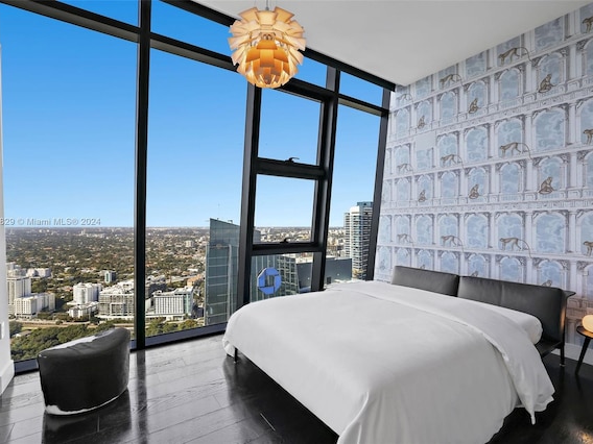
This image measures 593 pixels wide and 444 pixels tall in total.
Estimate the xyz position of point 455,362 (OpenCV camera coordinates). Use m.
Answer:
(0.84, 0.74, 1.66)

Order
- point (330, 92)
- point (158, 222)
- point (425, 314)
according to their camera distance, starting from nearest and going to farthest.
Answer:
point (425, 314) → point (158, 222) → point (330, 92)

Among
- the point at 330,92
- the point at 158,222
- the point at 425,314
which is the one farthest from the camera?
the point at 330,92

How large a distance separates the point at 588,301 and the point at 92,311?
4196 millimetres

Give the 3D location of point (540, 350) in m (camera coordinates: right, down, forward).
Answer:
(1.86, 0.98, 2.40)

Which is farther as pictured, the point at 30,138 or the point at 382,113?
the point at 382,113

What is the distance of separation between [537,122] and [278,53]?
8.47ft

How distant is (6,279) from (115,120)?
4.78ft

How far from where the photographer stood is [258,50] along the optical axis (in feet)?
6.02

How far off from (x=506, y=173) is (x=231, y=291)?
312 centimetres

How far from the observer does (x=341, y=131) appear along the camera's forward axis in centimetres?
407

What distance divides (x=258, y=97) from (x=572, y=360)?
12.3ft

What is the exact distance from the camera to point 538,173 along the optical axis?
2909 millimetres

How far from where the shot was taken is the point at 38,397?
84.3 inches

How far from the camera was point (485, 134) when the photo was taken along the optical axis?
3.31 metres

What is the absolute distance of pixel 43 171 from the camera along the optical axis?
251 centimetres

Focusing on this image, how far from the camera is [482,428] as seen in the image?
1610 millimetres

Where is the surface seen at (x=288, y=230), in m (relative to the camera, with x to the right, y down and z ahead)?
(-0.09, 0.11, 3.87)

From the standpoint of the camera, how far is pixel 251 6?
277cm

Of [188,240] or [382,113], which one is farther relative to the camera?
[382,113]

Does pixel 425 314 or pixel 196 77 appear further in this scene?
pixel 196 77

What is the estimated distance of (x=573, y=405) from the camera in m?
2.04

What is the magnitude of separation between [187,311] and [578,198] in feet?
12.3
